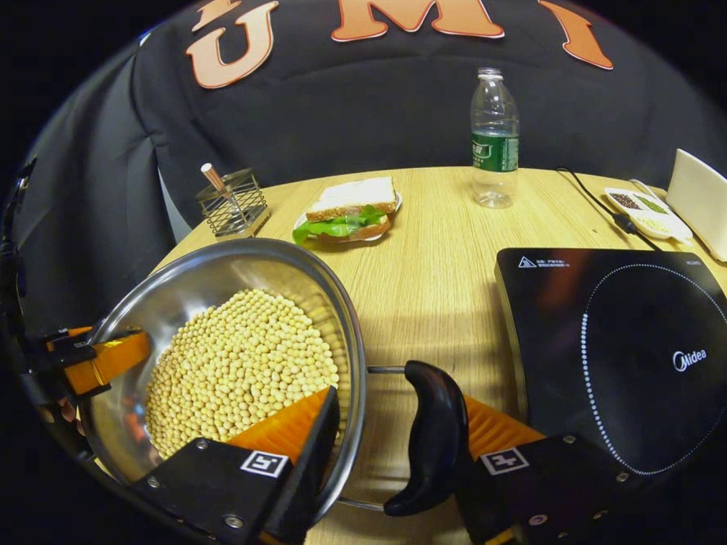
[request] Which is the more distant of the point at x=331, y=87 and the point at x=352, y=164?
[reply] The point at x=352, y=164
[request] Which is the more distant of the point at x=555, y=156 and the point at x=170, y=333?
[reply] The point at x=555, y=156
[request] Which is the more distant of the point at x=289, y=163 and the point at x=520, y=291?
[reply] The point at x=289, y=163
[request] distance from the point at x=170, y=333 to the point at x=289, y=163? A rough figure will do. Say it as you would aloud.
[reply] Fifty-three centimetres
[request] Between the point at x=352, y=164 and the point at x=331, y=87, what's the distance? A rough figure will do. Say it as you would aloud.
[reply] Twenty-two centimetres
